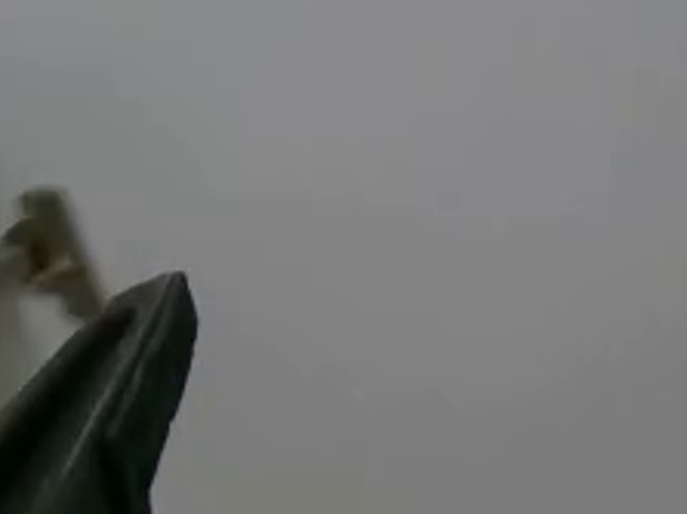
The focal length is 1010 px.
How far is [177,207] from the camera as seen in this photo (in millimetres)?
449

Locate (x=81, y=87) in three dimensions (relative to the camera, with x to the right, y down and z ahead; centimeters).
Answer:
(-10.3, -6.7, 43.7)

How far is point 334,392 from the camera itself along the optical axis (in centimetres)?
47.2

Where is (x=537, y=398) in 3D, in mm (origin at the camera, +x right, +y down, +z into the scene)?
(88, 64, 448)

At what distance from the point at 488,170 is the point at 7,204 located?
20.4cm

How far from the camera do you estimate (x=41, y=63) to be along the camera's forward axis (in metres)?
0.435

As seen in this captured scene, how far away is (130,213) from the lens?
1.484ft

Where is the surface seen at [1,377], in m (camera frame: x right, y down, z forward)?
(-0.153, 0.056, 0.485)

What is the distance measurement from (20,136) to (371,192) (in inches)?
5.70

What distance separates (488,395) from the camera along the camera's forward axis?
17.94 inches

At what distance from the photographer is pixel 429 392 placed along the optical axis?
0.463 meters

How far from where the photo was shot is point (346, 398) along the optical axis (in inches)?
18.62

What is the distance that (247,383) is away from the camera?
0.477 m

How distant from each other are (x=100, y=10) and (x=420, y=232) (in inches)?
5.98

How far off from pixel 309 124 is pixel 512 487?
0.194m

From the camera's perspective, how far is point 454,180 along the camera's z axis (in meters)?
0.420

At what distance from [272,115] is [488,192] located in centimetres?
9.3
